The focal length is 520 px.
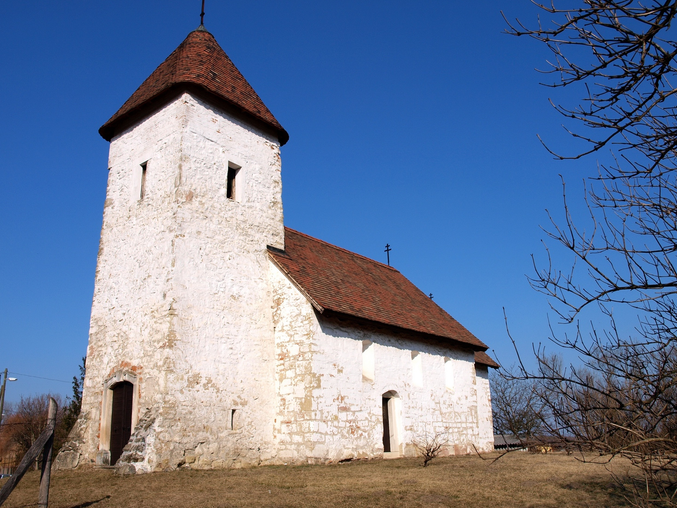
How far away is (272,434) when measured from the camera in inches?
537

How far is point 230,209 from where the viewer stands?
1441 cm

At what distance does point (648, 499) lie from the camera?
286cm

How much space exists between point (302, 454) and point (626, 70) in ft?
38.3

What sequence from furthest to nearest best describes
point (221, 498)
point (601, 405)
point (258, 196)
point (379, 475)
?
point (258, 196) > point (379, 475) > point (221, 498) > point (601, 405)

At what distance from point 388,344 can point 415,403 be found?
2231mm

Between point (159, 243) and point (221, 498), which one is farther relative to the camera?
point (159, 243)

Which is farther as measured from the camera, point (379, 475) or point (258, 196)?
point (258, 196)

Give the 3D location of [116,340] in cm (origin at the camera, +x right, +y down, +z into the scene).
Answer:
(-565, 221, 1329)

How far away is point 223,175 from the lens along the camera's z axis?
1446 centimetres

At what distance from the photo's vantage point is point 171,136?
1399cm

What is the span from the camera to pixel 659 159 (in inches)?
140

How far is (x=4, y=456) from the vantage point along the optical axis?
192 ft

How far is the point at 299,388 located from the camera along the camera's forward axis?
13390 mm

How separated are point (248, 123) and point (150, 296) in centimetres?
607

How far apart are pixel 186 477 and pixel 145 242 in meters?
6.03

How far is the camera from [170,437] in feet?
37.8

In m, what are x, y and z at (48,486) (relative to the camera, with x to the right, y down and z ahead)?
(-3.92, 3.15, 7.10)

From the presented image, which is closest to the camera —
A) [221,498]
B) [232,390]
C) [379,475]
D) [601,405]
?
[601,405]

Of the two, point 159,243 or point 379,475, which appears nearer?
point 379,475

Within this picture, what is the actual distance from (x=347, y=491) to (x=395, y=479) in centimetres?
179

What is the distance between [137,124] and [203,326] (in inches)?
263

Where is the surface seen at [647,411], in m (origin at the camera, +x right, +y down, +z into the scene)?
(1.93, 0.99, 3.22)
